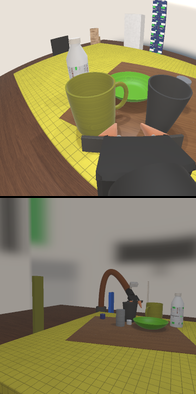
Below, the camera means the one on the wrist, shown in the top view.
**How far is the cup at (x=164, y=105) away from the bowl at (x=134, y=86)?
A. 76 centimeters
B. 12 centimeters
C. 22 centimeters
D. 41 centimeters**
C. 22 centimeters

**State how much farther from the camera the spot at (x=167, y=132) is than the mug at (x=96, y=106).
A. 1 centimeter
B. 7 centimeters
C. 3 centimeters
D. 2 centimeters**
C. 3 centimeters

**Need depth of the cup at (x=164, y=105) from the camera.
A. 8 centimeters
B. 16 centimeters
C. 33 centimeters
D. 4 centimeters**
B. 16 centimeters

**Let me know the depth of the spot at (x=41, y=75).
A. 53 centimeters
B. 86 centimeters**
A. 53 centimeters

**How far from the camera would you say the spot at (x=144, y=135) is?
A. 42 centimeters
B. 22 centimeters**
B. 22 centimeters

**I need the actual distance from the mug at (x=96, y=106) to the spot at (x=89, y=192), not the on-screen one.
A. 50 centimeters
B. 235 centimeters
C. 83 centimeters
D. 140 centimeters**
C. 83 centimeters

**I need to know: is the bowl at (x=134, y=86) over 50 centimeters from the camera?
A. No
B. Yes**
A. No

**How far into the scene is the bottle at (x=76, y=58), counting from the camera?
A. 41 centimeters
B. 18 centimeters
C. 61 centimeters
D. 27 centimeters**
D. 27 centimeters

